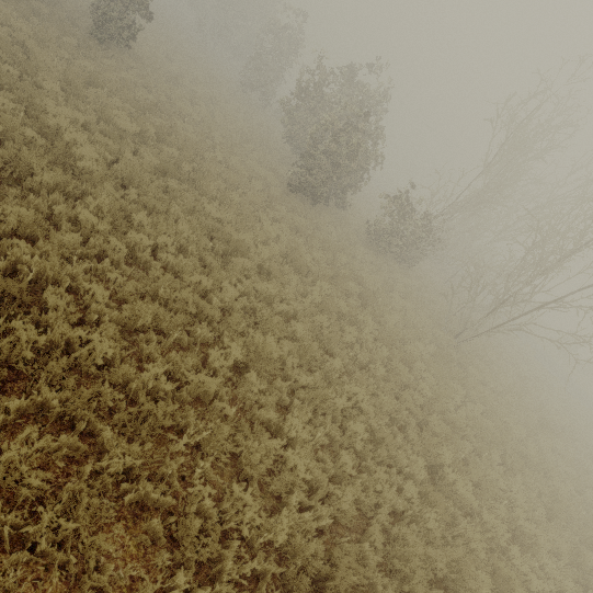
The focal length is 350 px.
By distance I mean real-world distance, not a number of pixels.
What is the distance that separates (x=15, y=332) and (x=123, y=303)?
7.16ft

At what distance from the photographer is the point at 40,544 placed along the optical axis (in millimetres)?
3089

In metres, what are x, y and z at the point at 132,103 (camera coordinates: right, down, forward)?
(-6.04, -7.03, 12.74)

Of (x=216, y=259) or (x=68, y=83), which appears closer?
(x=216, y=259)

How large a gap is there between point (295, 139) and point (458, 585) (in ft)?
70.2

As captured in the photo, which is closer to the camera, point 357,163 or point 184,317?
point 184,317

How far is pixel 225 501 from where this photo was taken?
4.63 m

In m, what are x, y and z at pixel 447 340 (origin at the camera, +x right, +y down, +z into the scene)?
(6.67, 1.97, 15.95)

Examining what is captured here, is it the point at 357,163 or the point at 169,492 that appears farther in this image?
the point at 357,163

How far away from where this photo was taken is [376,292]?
48.4 feet

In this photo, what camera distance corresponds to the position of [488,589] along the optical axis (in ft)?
20.1

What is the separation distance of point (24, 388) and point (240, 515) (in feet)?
10.6

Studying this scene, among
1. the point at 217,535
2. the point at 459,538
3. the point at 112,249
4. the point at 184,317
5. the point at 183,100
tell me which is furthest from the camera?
the point at 183,100

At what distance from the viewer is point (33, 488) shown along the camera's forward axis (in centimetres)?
323

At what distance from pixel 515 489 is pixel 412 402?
349cm

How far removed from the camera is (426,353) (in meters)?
14.0

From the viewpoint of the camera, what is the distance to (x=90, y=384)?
4.81 m

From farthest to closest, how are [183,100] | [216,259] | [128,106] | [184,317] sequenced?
[183,100]
[128,106]
[216,259]
[184,317]

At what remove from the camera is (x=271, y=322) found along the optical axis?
7.83 m

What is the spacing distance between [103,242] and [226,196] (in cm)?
567

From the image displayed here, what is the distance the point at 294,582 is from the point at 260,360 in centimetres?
359

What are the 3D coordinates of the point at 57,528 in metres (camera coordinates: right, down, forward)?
(-2.54, 2.46, 3.48)

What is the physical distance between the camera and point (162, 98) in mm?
15294
